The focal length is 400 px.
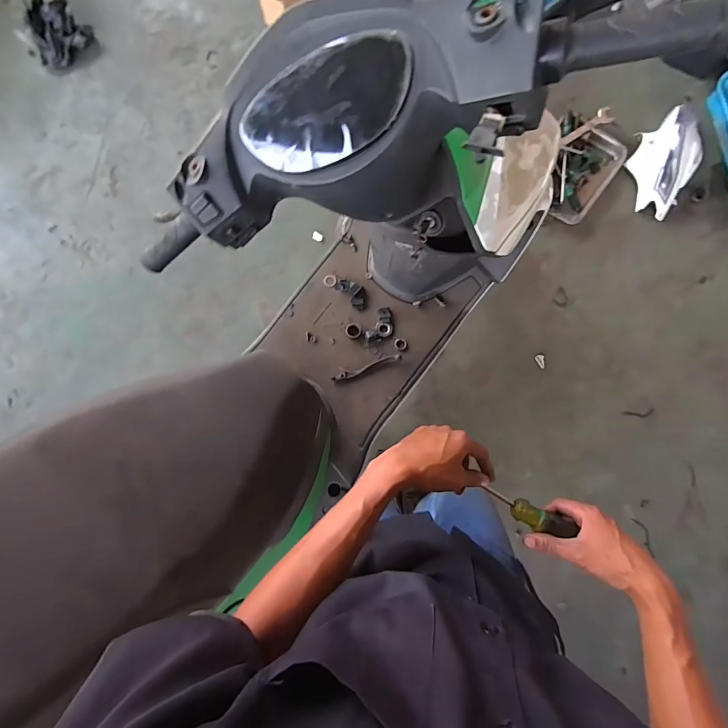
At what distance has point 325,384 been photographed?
3.461 ft

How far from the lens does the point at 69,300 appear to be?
158.6cm

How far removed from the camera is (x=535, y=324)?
150.8cm

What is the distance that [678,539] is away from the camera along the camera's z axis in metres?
1.439

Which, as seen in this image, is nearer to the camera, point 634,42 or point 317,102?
point 634,42

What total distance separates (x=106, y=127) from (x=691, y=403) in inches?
98.94

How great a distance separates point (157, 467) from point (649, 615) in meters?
0.582

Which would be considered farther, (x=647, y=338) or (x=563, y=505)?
(x=647, y=338)

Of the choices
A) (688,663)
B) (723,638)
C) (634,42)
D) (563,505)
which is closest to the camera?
(634,42)

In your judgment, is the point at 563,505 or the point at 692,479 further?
the point at 692,479

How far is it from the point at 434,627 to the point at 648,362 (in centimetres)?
156.0

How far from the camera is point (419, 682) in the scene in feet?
0.931

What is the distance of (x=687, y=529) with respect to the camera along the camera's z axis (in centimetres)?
144.0

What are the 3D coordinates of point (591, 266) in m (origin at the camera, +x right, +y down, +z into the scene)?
(0.877, -0.375, 1.545)

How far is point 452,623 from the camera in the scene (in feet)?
1.114

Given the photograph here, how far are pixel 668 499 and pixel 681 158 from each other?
49.19 inches

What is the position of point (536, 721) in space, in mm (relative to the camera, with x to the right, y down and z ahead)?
(117, 243, 269)

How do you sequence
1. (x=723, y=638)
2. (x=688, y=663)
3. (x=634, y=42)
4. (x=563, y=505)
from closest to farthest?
1. (x=634, y=42)
2. (x=688, y=663)
3. (x=563, y=505)
4. (x=723, y=638)

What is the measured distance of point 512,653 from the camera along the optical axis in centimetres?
33.4

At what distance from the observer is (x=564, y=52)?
13.55 inches

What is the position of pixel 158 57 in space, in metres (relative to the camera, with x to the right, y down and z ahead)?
(-0.888, -1.324, 1.754)

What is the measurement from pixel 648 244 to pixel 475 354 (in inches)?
32.17

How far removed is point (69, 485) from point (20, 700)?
18.9 cm
